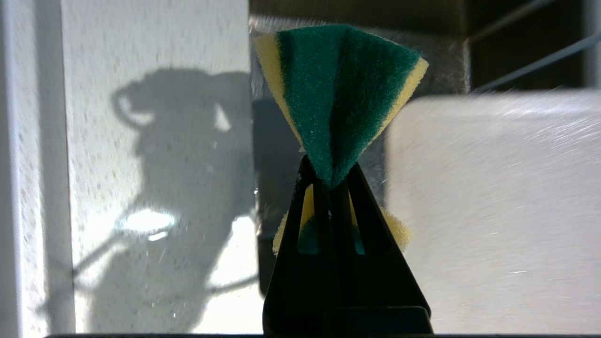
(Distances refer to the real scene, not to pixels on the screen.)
How far does pixel (161,78) sit from pixel (235,238)? -> 16.6cm.
Depth reading at pixel (220,181)? -> 29.4cm.
Along the viewing direction, how far away is pixel (130,39)? -> 27.9cm.
From where this photo was taken, how far away is pixel (268,16)? -> 51.2cm.
distance from camera to pixel (161,78)? -> 28.4cm.
Checking: how far is pixel (235,238) from my camera right now? -> 29.6cm.
Find the real distance, not the image one, between pixel (127,316) and pixel (268,16). -> 47.2cm.
